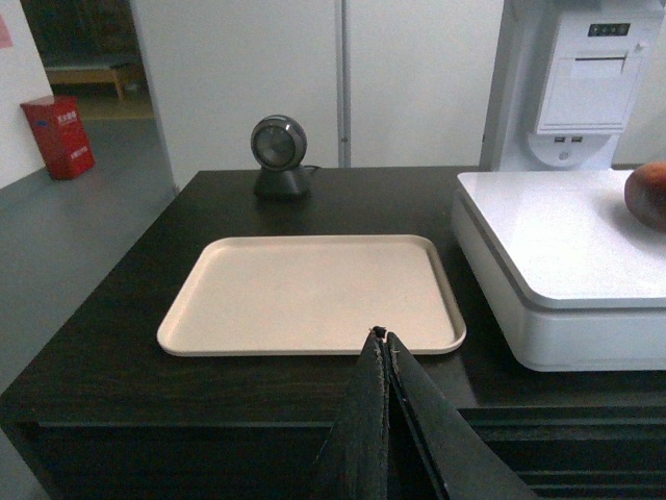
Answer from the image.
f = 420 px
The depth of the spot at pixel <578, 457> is 344 mm.
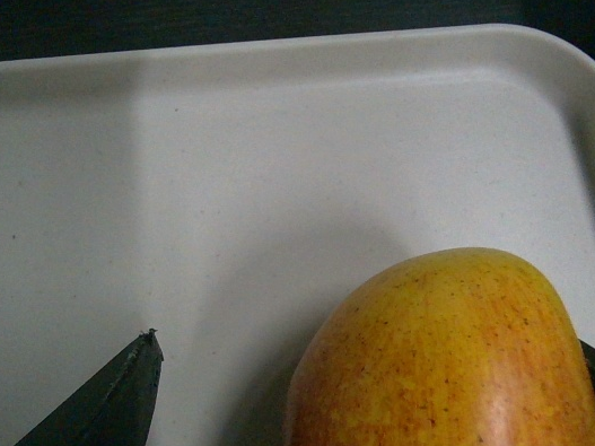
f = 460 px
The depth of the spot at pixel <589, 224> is 126 mm.
